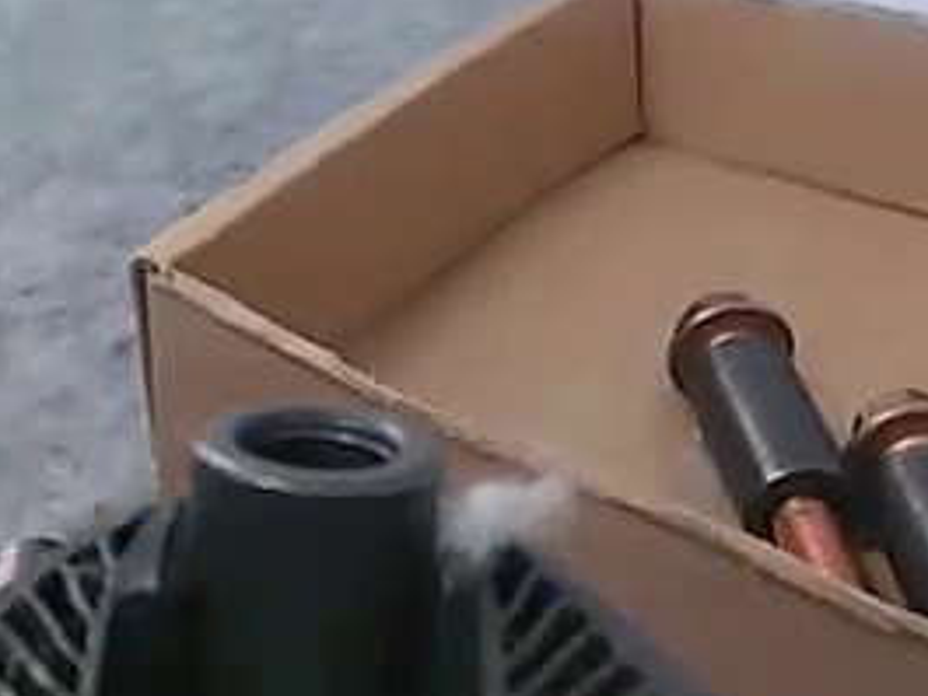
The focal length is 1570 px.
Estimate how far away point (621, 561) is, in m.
0.188
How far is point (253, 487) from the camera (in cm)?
10.4
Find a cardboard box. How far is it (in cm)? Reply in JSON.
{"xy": [411, 201], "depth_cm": 27.5}
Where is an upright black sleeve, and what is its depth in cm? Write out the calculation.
Pixel: (299, 648)
Edges: (187, 669), (442, 669)
Span in pixels = 442 − 187 = 255 px
True span ≈ 1.8 cm
Distance from the camera = focal length × true span / span in pixels = 1570 × 1.8 / 255 = 11.1 cm
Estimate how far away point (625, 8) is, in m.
0.324
